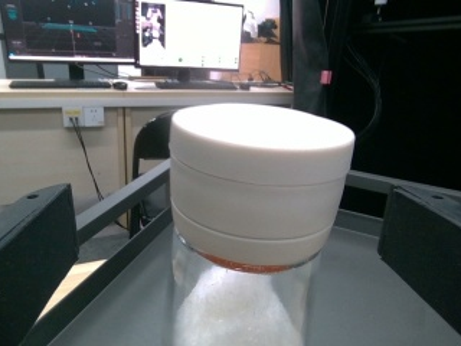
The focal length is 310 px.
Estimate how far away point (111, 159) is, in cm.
146.5
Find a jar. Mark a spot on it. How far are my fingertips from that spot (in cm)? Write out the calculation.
Where the fingertips would meet: at (222, 194), depth ≈ 11.4 cm
Jar: at (260, 156), depth ≈ 8.5 cm
Ahead = object depth - fingertip depth = 8.5 - 11.4 = -2.9 cm
Right of the fingertips ≈ 0.8 cm
Down from the fingertips ≈ -1.2 cm
Distance = √(ahead² + right² + down²) = √((-2.9)² + 0.8² + (-1.2)²) = 3.2 cm
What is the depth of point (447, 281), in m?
0.073
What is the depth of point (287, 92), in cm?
170.3
